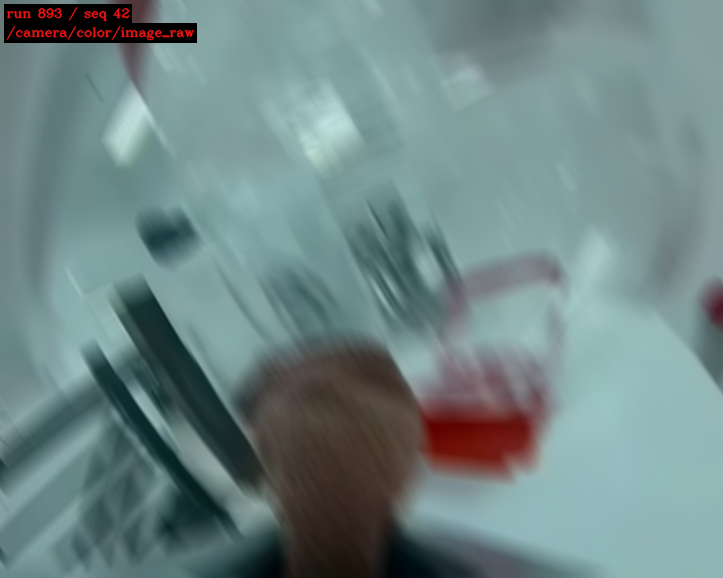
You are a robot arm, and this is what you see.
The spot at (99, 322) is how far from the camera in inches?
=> 101.8 in
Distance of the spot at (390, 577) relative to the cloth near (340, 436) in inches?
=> 1.8 in
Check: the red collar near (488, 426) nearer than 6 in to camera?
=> yes
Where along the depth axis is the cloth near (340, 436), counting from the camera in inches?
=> 2.6 in
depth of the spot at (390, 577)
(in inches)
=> 2.2 in
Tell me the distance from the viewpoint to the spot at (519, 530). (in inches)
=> 3.2 in
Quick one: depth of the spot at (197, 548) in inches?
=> 1.9 in
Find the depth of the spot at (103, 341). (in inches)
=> 100.5 in
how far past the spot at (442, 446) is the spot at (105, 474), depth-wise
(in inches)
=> 53.9 in
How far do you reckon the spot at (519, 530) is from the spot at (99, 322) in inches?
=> 154.5 in
